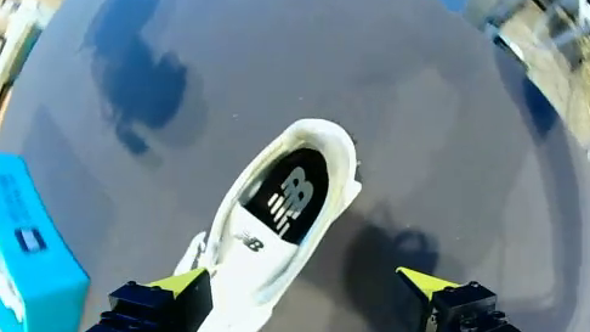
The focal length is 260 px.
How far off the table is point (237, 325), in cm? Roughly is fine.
7

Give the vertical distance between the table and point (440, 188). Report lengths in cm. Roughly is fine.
0

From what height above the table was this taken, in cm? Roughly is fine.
27

